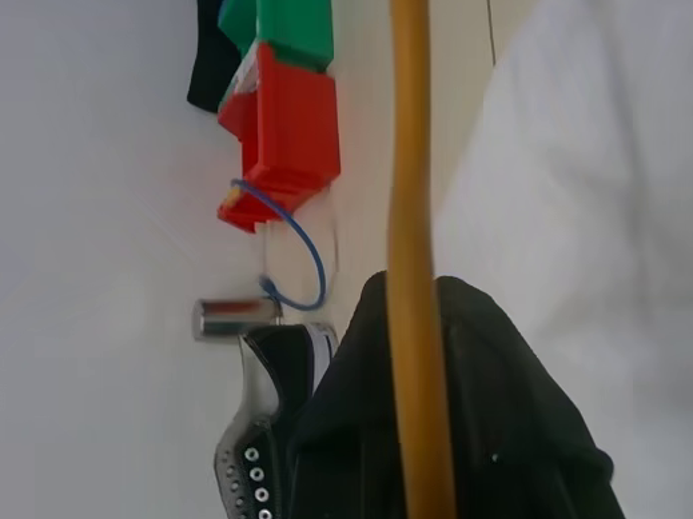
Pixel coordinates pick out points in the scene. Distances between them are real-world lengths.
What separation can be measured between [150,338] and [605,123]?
1.653ft

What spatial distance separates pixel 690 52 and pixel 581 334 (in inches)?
4.56

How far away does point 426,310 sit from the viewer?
6.6 centimetres

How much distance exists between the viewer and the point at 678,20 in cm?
18.4

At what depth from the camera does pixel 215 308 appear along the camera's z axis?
0.56m

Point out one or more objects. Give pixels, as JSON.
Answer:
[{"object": "wire hanger", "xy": [410, 131]}]

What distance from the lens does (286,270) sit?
0.59 metres

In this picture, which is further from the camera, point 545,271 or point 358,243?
point 358,243

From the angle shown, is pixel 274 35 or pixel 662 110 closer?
pixel 662 110

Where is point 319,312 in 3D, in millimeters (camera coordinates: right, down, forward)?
(-25, 51, 502)

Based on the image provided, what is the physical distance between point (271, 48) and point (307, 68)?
4.5cm

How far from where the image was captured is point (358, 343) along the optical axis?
66 millimetres

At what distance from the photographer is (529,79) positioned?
24.7cm

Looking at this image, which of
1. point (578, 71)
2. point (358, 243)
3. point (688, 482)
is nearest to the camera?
point (688, 482)

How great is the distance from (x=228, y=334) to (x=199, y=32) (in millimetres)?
373

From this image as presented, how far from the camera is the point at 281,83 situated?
475 millimetres

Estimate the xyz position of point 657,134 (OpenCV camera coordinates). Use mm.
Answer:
(117, -47, 190)

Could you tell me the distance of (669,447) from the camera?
0.18m
